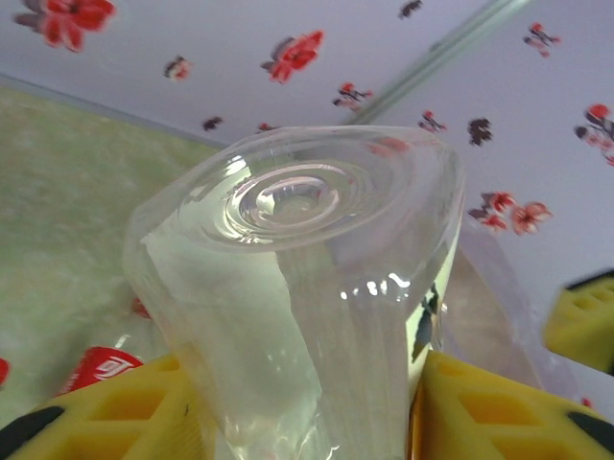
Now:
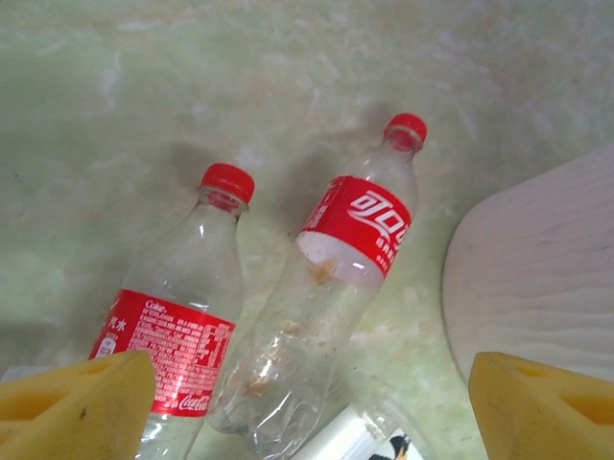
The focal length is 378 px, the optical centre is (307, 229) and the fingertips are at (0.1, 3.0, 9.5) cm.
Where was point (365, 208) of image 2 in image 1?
[109, 370]
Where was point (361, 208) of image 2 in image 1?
[106, 370]
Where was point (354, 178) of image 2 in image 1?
[103, 348]
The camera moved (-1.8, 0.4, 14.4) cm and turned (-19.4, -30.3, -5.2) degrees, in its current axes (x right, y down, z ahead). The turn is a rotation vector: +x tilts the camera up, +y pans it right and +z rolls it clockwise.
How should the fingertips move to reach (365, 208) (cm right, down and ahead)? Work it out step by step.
Match in image 1: (109, 370)
Lens distortion: small, but the shift is too small to rely on once the turn is undone
Depth by eye ≈ 22.4 cm
Right of the camera = (x − centre x) × depth / focal length = (365 − 307) × 22.4 / 378 = 3.4 cm
Down from the camera = (y − centre y) × depth / focal length = (208 − 229) × 22.4 / 378 = -1.2 cm
From the fingertips = (right, down, depth) − fingertips = (3.4, -1.2, 22.4) − (0.1, 3.0, 9.5) = (3.3, -4.2, 12.9) cm
Is that point where the fingertips would close? no
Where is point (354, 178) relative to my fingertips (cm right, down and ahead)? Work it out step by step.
Match in image 1: (103, 348)
Lens distortion: small, but the shift is too small to rely on once the turn is undone
Depth by eye ≈ 23.6 cm
Right of the camera = (x − centre x) × depth / focal length = (354 − 307) × 23.6 / 378 = 2.9 cm
Down from the camera = (y − centre y) × depth / focal length = (178 − 229) × 23.6 / 378 = -3.2 cm
From the fingertips = (right, down, depth) − fingertips = (2.9, -3.2, 23.6) − (0.1, 3.0, 9.5) = (2.8, -6.2, 14.1) cm
Is that point where the fingertips would close? no
